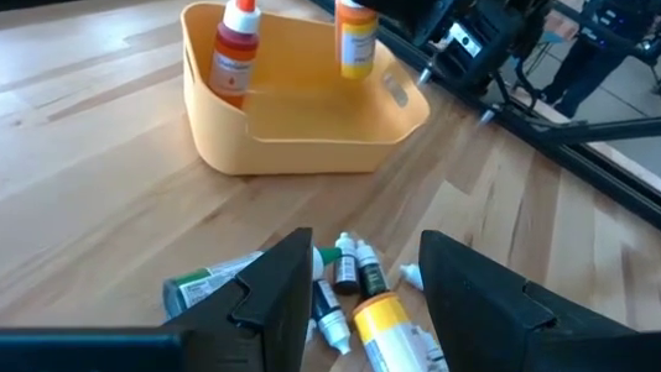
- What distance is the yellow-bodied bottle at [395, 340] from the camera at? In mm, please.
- approximately 247mm
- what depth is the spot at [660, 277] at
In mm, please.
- approximately 472mm
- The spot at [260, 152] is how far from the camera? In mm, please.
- approximately 313mm
